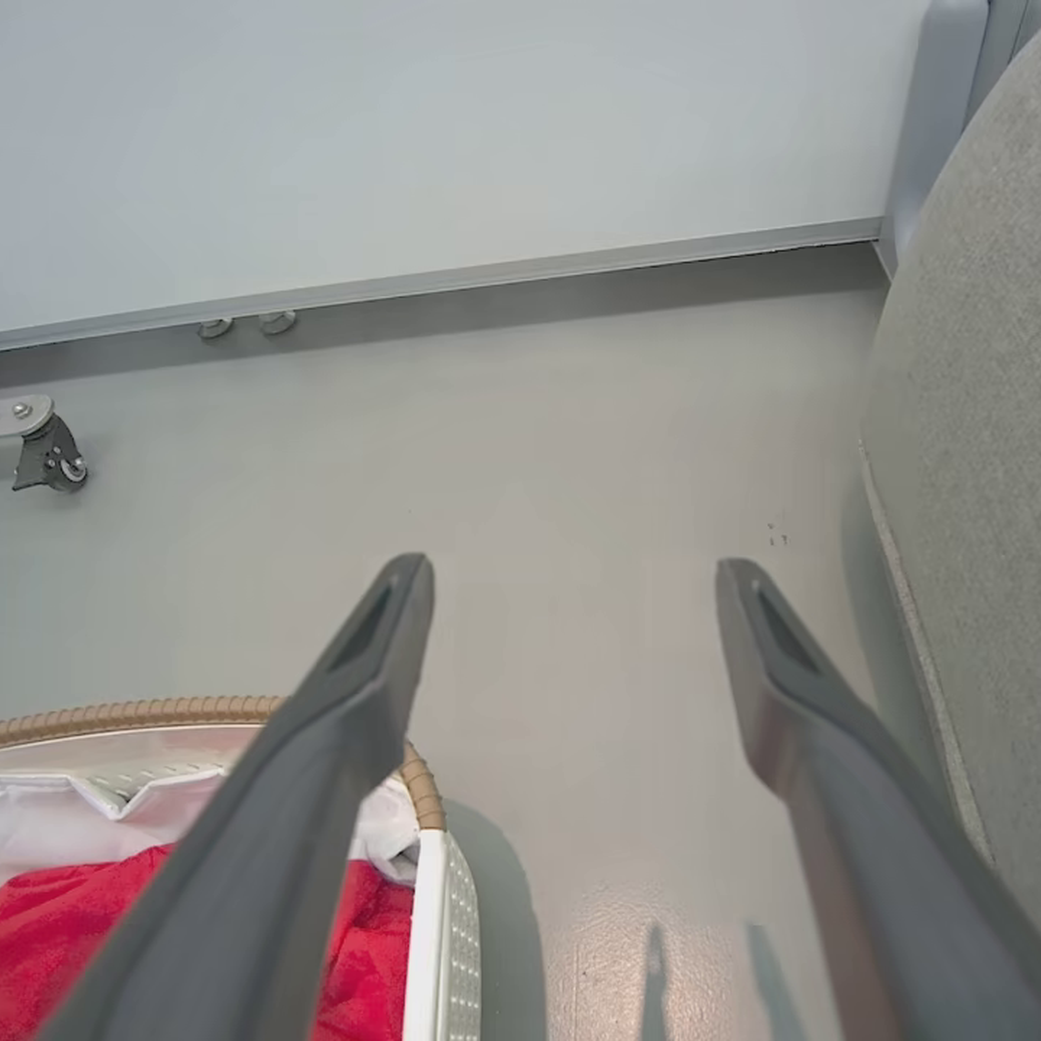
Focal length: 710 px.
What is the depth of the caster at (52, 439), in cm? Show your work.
Physical span ≈ 6.4 cm
Endpoints: (50, 487), (54, 413)
Span in the image = √((54 − 50)² + (487 − 413)²) = 74 px
Distance = focal length × physical span ÷ span in the image = 710 × 6.4 ÷ 74 = 61.4 cm
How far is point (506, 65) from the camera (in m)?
0.480
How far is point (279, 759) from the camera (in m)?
0.074
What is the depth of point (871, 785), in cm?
6.9
